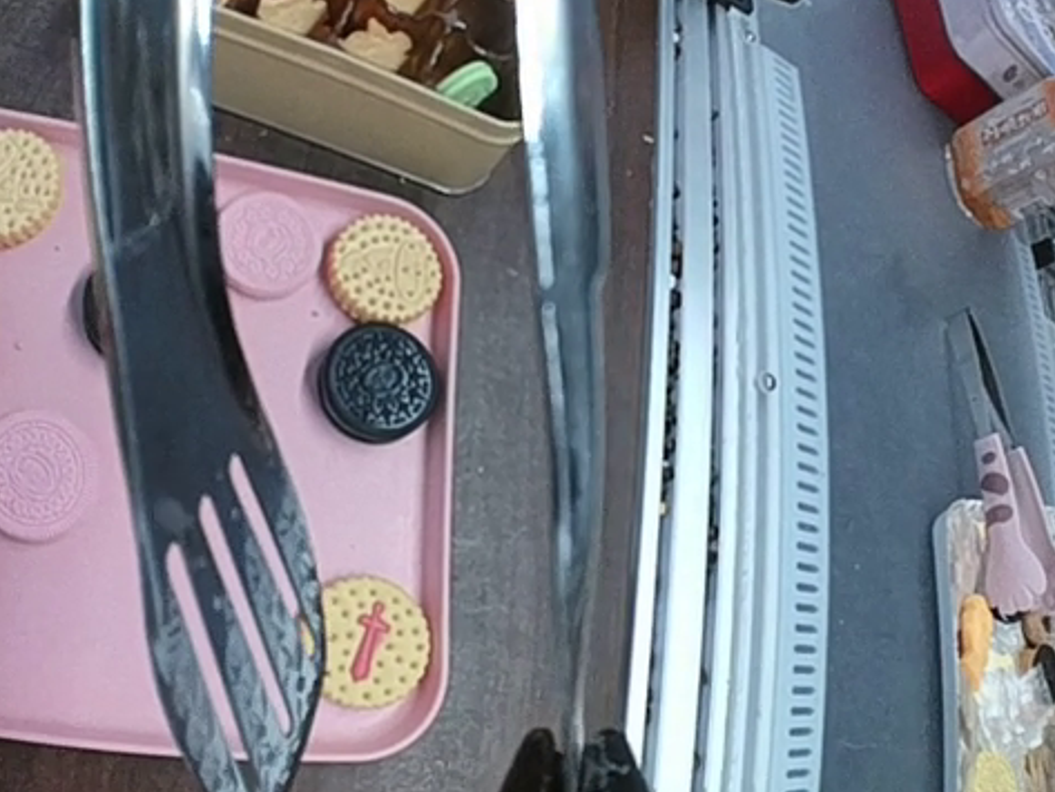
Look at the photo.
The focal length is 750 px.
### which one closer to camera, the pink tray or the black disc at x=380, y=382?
the pink tray

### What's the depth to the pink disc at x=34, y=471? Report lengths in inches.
8.2 inches

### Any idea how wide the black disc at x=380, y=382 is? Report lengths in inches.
1.8 inches

